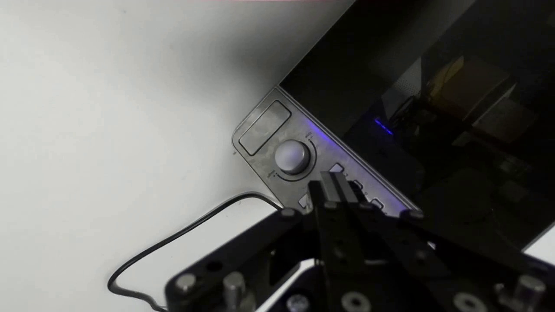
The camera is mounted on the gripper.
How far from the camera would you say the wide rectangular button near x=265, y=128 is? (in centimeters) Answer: 29.9 cm
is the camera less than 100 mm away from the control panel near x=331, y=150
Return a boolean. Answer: false
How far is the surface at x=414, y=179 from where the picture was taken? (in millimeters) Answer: 229 mm
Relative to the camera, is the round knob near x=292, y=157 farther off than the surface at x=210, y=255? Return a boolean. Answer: true
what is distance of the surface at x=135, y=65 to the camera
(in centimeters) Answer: 21.8 cm
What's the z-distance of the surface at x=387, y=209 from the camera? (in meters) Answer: 0.231 m
